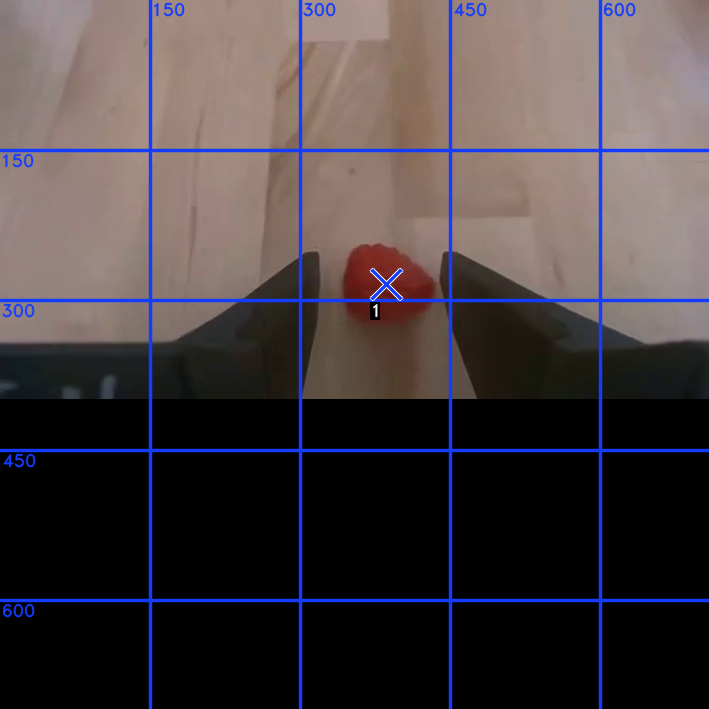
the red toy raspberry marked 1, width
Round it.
~3 cm.

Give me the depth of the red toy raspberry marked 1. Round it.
~10 cm.

